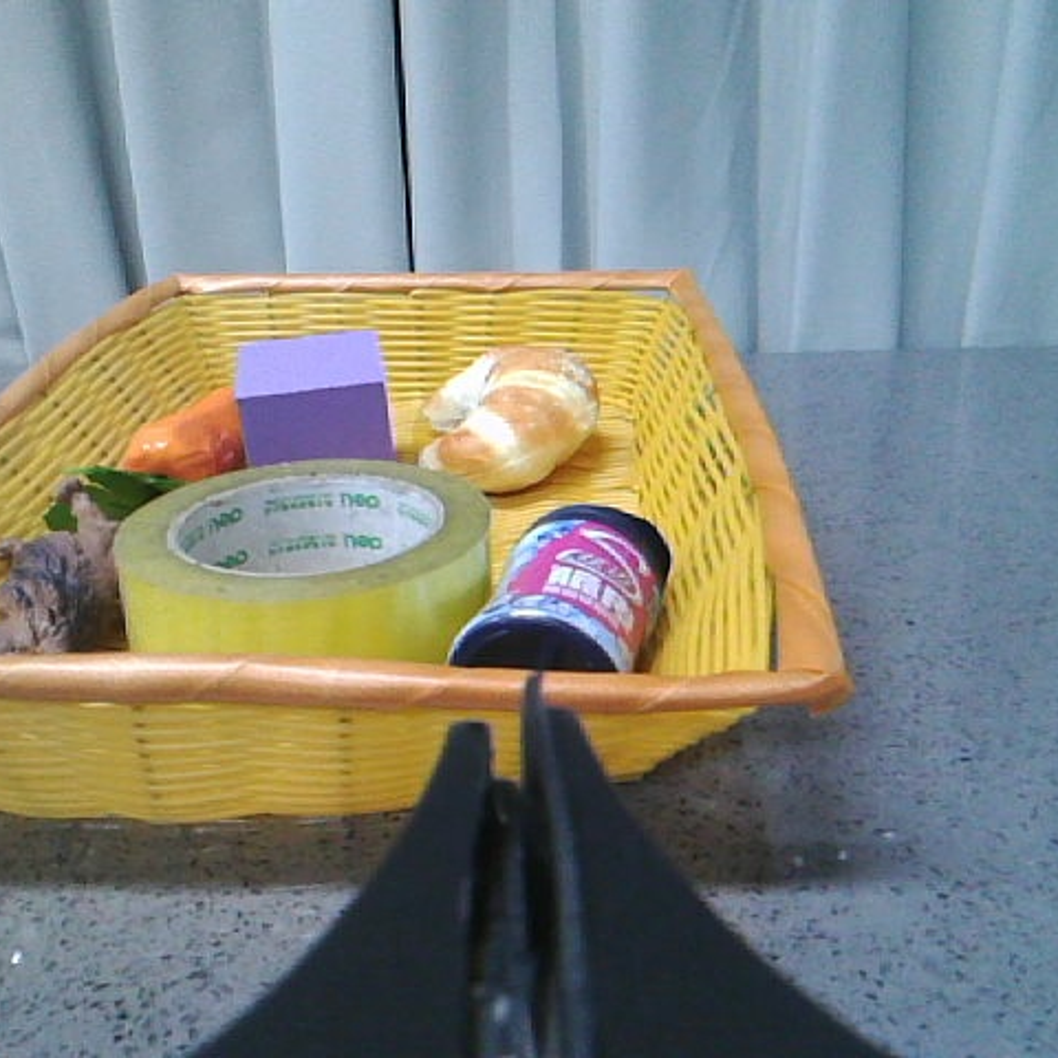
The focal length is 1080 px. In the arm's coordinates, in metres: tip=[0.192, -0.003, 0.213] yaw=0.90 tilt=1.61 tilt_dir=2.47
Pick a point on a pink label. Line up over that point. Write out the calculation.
Pink label: pixel (569, 591)
Spot straight below the gripper: below the picture
Offset right in the picture ≈ 0.012 m
Offset up in the picture ≈ 0.162 m
Picture right, in the arm's axes = (cos(yaw), sin(yaw)) = (cos(0.90), sin(0.90)) = (0.622, 0.783)
Picture up, in the arm's axes = (-sin(yaw), cos(yaw)) = (-0.783, 0.622)
Move = offset right × picture right + offset up × picture up = 0.012 × (0.622, 0.783) + 0.162 × (-0.783, 0.622) = (-0.119, 0.110) m
New position = tip + move = (0.192, -0.003) + (-0.119, 0.110) = (0.073, 0.107) m
Distance to move = √((-0.119)² + 0.110²) = 0.162 m
Lined up to begin with (within 0.02 m)? 0.162 ≥ 0.02, so no
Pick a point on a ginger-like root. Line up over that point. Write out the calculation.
Ginger-like root: pixel (47, 591)
Spot straight below the gripper: below the picture
Offset right in the picture ≈ -0.146 m
Offset up in the picture ≈ 0.205 m
Picture right, in the arm's axes = (cos(yaw), sin(yaw)) = (cos(0.90), sin(0.90)) = (0.622, 0.783)
Picture up, in the arm's axes = (-sin(yaw), cos(yaw)) = (-0.783, 0.622)
Move = offset right × picture right + offset up × picture up = -0.146 × (0.622, 0.783) + 0.205 × (-0.783, 0.622) = (-0.251, 0.013) m
New position = tip + move = (0.192, -0.003) + (-0.251, 0.013) = (-0.059, 0.010) m
Distance to move = √((-0.251)² + 0.013²) = 0.251 m
Lined up to begin with (within 0.02 m)? 0.251 ≥ 0.02, so no
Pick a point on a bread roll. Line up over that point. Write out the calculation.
Bread roll: pixel (508, 417)
Spot straight below the gripper: below the picture
Offset right in the picture ≈ -0.005 m
Offset up in the picture ≈ 0.344 m
Picture right, in the arm's axes = (cos(yaw), sin(yaw)) = (cos(0.90), sin(0.90)) = (0.622, 0.783)
Picture up, in the arm's axes = (-sin(yaw), cos(yaw)) = (-0.783, 0.622)
Move = offset right × picture right + offset up × picture up = -0.005 × (0.622, 0.783) + 0.344 × (-0.783, 0.622) = (-0.272, 0.210) m
New position = tip + move = (0.192, -0.003) + (-0.272, 0.210) = (-0.080, 0.207) m
Distance to move = √((-0.272)² + 0.210²) = 0.344 m
Lined up to begin with (within 0.02 m)? 0.344 ≥ 0.02, so no
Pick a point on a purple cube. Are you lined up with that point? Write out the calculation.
Purple cube: pixel (316, 395)
Spot straight below the gripper: below the picture
Offset right in the picture ≈ -0.081 m
Offset up in the picture ≈ 0.328 m
Picture right, in the arm's axes = (cos(yaw), sin(yaw)) = (cos(0.90), sin(0.90)) = (0.622, 0.783)
Picture up, in the arm's axes = (-sin(yaw), cos(yaw)) = (-0.783, 0.622)
Move = offset right × picture right + offset up × picture up = -0.081 × (0.622, 0.783) + 0.328 × (-0.783, 0.622) = (-0.307, 0.141) m
New position = tip + move = (0.192, -0.003) + (-0.307, 0.141) = (-0.115, 0.138) m
Distance to move = √((-0.307)² + 0.141²) = 0.338 m
Lined up (within 0.02 m)? 0.338 ≥ 0.02, so no
